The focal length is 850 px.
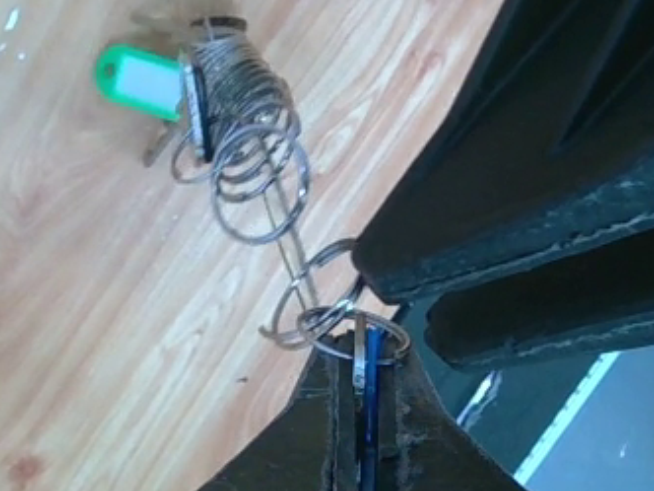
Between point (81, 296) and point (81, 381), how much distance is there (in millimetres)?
41

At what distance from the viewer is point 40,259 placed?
362 millimetres

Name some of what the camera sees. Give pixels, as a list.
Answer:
- keyring [255, 156]

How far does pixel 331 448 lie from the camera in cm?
9.4

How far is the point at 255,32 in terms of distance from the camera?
35.3 cm

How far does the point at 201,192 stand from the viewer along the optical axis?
0.371 meters

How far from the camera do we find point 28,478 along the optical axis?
39.5 cm

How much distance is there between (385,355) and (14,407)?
0.293m

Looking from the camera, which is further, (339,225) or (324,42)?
(339,225)

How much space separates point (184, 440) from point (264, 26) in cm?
19.7

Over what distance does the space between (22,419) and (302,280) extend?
0.452 feet

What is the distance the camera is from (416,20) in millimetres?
371

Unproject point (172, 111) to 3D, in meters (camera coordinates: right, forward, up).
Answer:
(-0.061, 0.342, 0.053)

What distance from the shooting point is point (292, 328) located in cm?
40.5

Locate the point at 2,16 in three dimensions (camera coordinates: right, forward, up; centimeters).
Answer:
(-12.1, 32.5, 8.5)

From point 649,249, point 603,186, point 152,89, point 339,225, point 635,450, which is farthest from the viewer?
point 635,450

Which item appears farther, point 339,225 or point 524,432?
point 524,432

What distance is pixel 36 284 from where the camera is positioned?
0.365 meters
